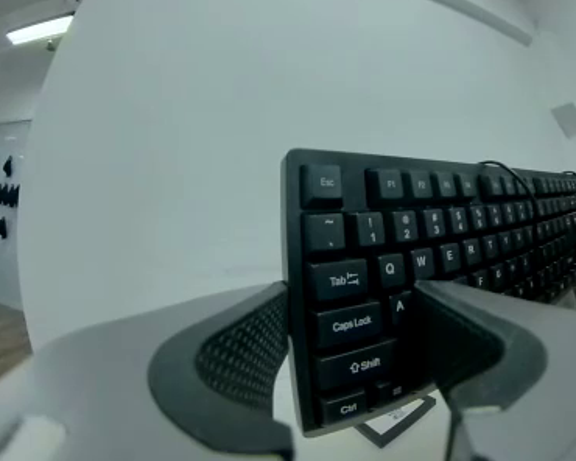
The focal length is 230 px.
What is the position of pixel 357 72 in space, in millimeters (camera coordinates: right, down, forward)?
(178, -441, 539)

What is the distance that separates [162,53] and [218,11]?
0.199 m

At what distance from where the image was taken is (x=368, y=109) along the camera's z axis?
0.551 meters

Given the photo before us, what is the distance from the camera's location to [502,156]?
1.982 feet

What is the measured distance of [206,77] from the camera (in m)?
0.512

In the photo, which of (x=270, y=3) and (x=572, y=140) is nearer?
(x=270, y=3)

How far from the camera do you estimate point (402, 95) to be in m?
0.556

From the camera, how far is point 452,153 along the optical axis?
583 millimetres

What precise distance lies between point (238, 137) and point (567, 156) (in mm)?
1612

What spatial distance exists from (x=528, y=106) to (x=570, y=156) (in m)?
0.495

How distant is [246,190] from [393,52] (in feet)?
2.022

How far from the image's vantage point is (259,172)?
0.543 metres

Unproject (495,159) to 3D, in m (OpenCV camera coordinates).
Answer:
(0.737, -0.222, 0.601)

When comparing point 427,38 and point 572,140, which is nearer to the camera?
point 427,38

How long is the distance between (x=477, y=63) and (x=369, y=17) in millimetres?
505

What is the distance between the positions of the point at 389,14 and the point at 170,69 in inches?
28.55

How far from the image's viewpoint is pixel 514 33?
1.908ft

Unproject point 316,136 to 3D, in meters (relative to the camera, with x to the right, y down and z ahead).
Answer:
(0.064, -0.231, 0.546)

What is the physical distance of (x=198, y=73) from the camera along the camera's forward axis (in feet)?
1.672

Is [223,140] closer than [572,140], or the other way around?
[223,140]

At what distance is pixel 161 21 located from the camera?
484 mm
